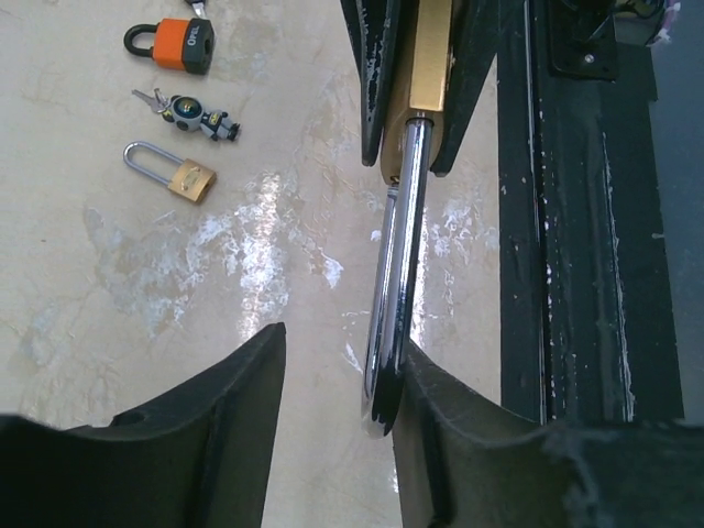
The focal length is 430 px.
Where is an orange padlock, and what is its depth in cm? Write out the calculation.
Pixel: (184, 43)
Opposite edges: (125, 46), (213, 46)
Size in pixels = 213 - 125 = 88 px
True size ~ 7.4 cm
Depth = focal length * true size / size in pixels = 430 * 7.4 / 88 = 36.2 cm
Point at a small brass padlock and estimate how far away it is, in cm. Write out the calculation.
Pixel: (191, 180)
Opposite edges: (160, 183), (174, 155)
Size in pixels = sqrt((174 - 160)**2 + (183 - 155)**2) = 31 px
True size ~ 2.5 cm
Depth = focal length * true size / size in pixels = 430 * 2.5 / 31 = 34.7 cm
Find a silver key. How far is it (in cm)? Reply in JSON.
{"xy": [160, 103], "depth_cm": 36.0}
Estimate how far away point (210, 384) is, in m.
0.094
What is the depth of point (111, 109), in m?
0.354
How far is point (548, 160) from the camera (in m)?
0.393
